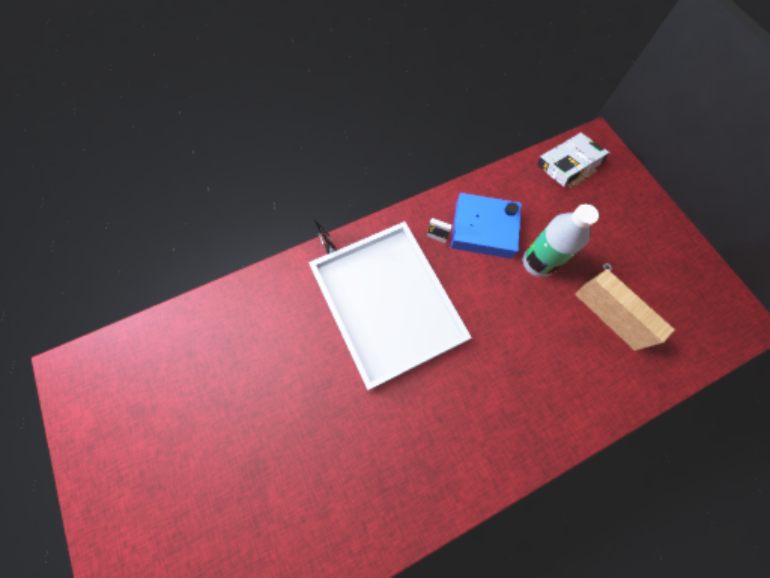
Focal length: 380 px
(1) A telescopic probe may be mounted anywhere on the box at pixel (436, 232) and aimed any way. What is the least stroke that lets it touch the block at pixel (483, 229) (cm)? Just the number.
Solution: 0.9
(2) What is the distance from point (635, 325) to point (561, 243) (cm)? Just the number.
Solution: 18.1
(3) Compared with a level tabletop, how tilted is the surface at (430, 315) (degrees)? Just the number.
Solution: 0
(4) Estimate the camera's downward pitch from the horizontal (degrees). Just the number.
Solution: 70
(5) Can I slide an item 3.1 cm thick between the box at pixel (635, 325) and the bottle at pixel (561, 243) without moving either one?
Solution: Yes
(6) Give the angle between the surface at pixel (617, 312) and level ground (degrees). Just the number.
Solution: 89
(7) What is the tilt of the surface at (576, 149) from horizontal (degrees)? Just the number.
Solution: 12
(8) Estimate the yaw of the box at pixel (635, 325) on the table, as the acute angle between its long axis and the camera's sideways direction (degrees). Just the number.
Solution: 50
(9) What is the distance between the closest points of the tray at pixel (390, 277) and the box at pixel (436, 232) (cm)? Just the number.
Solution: 2.9
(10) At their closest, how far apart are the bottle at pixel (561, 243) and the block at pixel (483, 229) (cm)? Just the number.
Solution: 2.0
